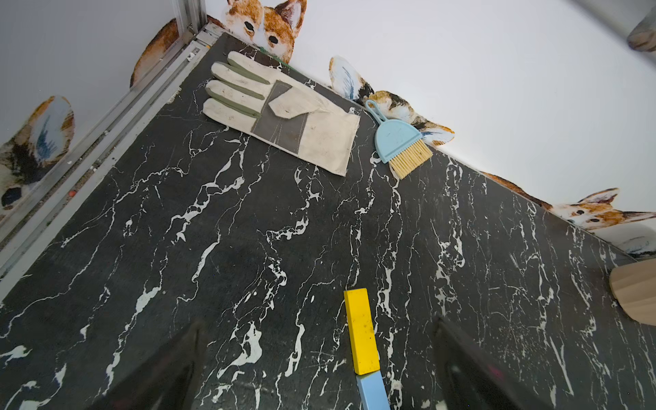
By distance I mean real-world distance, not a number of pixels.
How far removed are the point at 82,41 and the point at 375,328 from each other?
49.9cm

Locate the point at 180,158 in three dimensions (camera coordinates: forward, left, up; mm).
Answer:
(313, 192, 54)

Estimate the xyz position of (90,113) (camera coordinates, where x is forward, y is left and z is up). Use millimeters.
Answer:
(318, 321, 113)

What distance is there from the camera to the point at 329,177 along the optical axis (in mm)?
375

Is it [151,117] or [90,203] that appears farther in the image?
[151,117]

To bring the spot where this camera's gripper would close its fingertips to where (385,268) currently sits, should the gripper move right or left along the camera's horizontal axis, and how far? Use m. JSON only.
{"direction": "right", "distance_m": 0.098}

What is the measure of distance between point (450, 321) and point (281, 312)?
26.1cm

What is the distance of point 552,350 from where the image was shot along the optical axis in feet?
1.293

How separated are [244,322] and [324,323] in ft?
0.328

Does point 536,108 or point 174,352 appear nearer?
point 174,352

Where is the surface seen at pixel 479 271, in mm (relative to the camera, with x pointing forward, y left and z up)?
(404, -280, -118)

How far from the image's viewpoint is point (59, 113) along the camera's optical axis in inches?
11.08

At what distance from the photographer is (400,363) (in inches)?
12.16

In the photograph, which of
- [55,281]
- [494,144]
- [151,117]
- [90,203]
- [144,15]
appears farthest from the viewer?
[494,144]

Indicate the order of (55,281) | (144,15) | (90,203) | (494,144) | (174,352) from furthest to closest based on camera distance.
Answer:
1. (494,144)
2. (144,15)
3. (90,203)
4. (55,281)
5. (174,352)

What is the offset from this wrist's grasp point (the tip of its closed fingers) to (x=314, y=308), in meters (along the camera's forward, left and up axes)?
(0.204, 0.009, -0.081)

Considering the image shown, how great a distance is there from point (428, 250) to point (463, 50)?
0.994ft

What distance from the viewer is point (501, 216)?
1.540ft

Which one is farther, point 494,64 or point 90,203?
point 494,64

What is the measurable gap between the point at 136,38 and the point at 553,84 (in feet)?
2.110

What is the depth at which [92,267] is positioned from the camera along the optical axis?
9.63 inches

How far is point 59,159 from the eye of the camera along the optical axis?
0.301 meters

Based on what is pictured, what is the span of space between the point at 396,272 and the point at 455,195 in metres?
0.208

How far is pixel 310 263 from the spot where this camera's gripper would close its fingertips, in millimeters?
225

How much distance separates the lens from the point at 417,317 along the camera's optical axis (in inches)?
13.35

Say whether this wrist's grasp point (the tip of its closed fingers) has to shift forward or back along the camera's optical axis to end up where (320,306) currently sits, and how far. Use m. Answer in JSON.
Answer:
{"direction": "forward", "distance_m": 0.206}

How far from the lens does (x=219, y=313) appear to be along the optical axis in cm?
26.5
